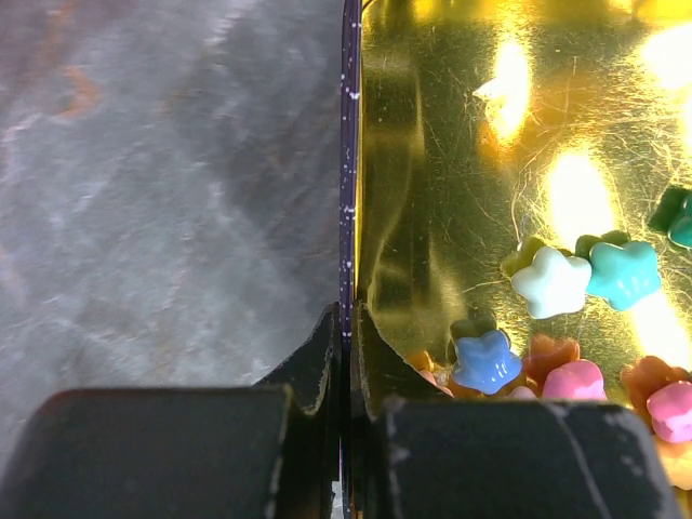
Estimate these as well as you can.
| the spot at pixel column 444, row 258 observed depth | 156 millimeters |
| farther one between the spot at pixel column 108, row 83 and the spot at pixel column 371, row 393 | the spot at pixel column 108, row 83 |
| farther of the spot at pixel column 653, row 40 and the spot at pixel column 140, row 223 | the spot at pixel column 140, row 223 |
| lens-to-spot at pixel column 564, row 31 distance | 132 millimeters |
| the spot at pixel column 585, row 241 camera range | 150 millimeters |
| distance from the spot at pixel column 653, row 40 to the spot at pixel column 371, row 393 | 140 millimeters |
